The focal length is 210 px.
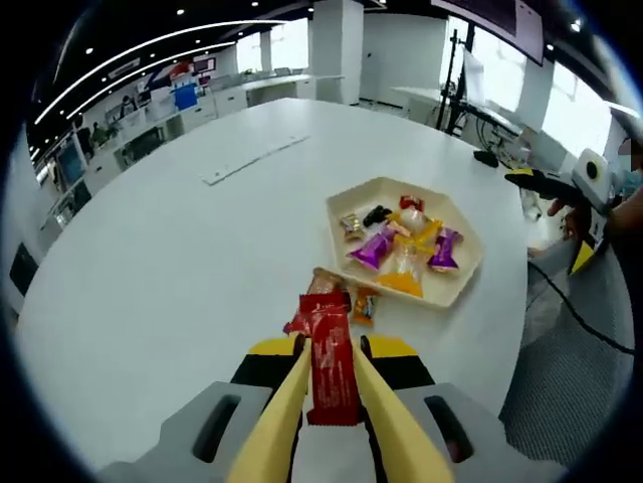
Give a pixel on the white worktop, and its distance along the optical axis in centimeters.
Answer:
[180, 272], 23.6 centimeters

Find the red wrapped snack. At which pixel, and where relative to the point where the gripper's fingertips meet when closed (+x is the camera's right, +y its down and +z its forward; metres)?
[332, 364], offset (0.004, 0.015, -0.021)

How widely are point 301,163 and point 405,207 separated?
0.767 feet

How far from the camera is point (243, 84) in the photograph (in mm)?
2744

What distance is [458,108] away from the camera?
66.1 cm

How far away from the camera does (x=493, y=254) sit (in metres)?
0.260

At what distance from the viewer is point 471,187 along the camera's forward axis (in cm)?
38.3

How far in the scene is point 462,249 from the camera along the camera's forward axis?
25.3 cm

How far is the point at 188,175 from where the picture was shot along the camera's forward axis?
1.351 ft

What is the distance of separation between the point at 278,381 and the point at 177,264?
0.880ft

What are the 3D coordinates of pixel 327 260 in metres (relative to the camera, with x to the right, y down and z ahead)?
(-0.004, 0.019, 0.255)

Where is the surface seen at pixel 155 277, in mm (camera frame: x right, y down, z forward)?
(-253, 48, 227)

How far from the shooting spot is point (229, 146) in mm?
508

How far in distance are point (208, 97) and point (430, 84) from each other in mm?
3961

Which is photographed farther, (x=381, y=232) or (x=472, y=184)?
(x=472, y=184)

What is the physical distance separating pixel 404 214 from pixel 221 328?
0.259 m

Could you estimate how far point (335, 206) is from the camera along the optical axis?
0.284 metres

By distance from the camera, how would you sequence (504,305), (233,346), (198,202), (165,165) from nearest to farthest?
(233,346)
(504,305)
(198,202)
(165,165)

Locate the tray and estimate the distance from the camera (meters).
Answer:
[347, 201], 0.294 meters

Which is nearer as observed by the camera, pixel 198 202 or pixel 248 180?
pixel 198 202
